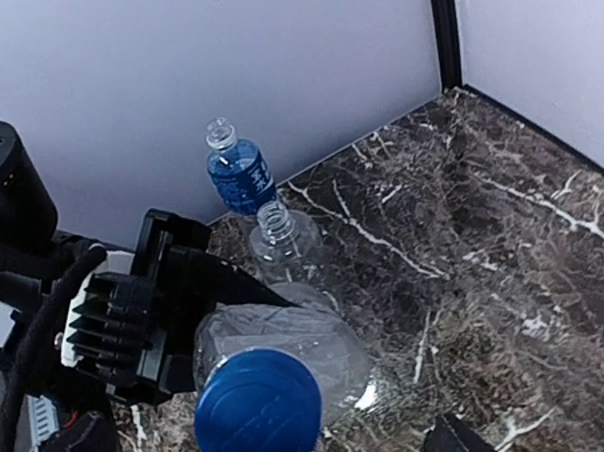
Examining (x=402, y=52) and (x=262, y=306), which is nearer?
(x=262, y=306)

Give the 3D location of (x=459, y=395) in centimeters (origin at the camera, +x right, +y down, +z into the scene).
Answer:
(15.7, 16.7, 41.5)

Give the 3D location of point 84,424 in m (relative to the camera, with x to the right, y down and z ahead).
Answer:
(-0.045, 0.042, 0.082)

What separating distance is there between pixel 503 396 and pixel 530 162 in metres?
0.342

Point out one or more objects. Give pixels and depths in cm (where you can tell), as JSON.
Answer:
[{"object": "clear bottle", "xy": [288, 239]}, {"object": "blue-labelled bottle", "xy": [243, 175], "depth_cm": 48.4}]

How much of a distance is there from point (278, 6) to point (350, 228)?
318 millimetres

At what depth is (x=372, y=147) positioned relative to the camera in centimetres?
69.5

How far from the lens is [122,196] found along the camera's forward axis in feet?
2.052

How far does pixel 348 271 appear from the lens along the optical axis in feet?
1.815

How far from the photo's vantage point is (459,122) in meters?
0.681

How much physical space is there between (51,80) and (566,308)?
65.8cm

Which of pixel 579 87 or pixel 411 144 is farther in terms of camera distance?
pixel 411 144

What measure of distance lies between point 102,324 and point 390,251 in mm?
455

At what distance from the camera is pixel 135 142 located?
589mm

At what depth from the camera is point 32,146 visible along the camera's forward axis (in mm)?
519

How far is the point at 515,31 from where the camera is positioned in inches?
23.17

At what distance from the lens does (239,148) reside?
48.8 cm

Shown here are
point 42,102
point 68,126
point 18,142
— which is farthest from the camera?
point 68,126
